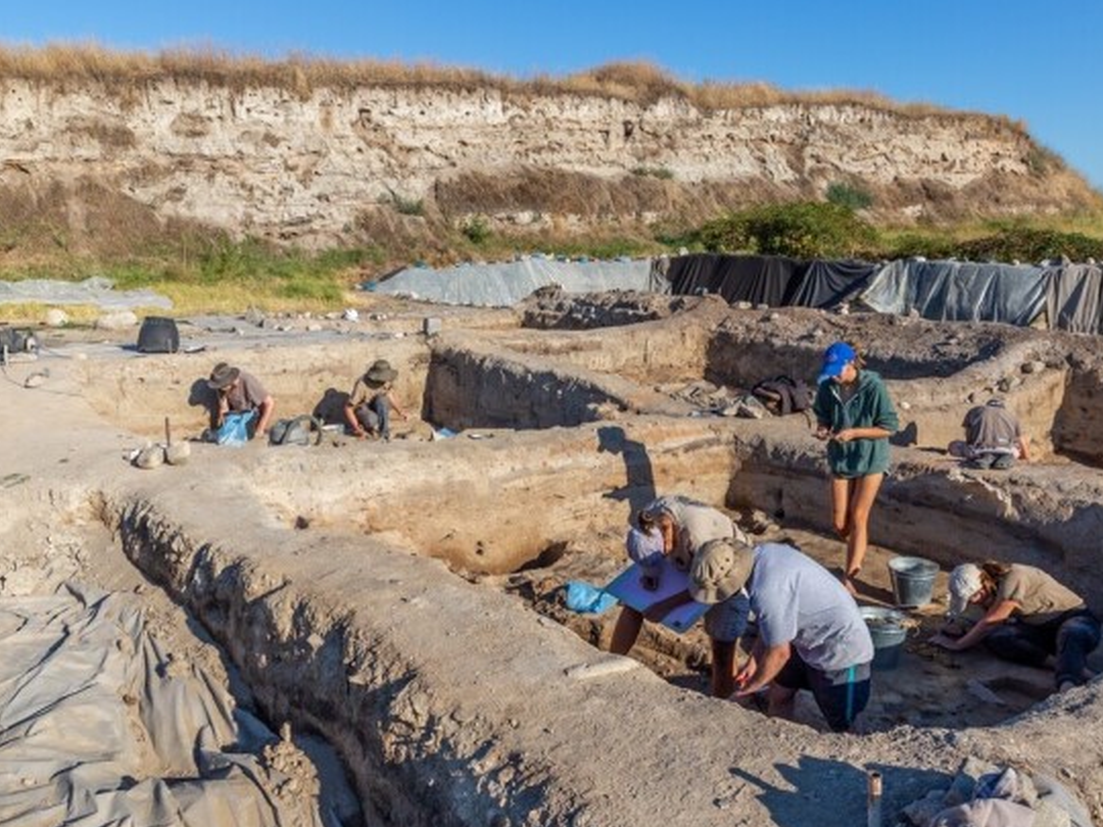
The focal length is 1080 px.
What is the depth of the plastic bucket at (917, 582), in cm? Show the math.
Endpoints: (913, 556), (913, 609)
Physical size ≈ 29.5 cm
Size in pixels = 609 - 556 = 53 px
Depth = focal length × physical size / size in pixels = 1080 × 29.5 / 53 = 601.1 cm
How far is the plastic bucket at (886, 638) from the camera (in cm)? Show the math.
Endpoints: (876, 605), (890, 670)
Physical size ≈ 32.4 cm
Size in pixels = √((890 - 876)² + (670 - 605)²) = 66 px
Depth = focal length × physical size / size in pixels = 1080 × 32.4 / 66 = 530.2 cm
